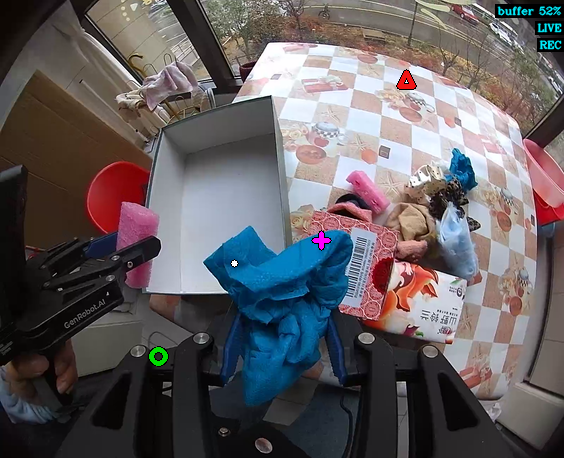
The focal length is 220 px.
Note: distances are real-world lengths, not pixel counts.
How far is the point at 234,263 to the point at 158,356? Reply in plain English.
I'd say 5.4 cm.
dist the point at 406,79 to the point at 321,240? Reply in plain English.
It's about 54.4 cm.
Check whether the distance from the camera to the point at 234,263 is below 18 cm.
Yes.
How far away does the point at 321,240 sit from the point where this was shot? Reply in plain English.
9.5 cm.
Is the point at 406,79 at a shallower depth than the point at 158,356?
No.
